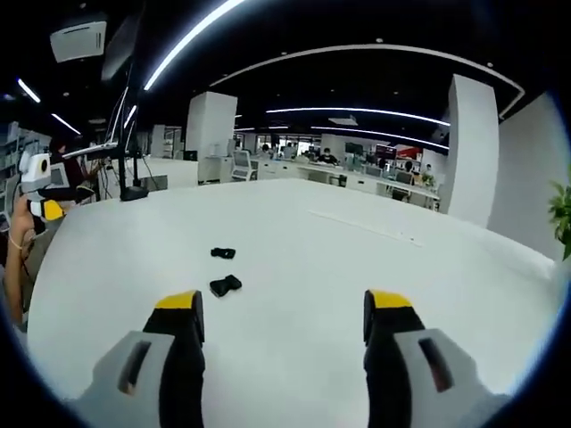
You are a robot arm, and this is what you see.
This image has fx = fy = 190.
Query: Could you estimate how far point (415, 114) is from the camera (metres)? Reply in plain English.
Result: Maybe 3.13 meters.
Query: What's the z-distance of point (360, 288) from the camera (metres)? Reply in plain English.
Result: It's about 0.19 meters away.
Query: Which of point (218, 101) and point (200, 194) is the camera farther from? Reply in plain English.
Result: That would be point (218, 101).
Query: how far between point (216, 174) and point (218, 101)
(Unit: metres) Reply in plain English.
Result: ~2.01 meters
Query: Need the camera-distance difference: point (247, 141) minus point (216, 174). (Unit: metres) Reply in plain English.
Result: 1.12 meters behind.
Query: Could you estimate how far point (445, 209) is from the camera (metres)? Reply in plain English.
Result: Its depth is about 1.85 meters.
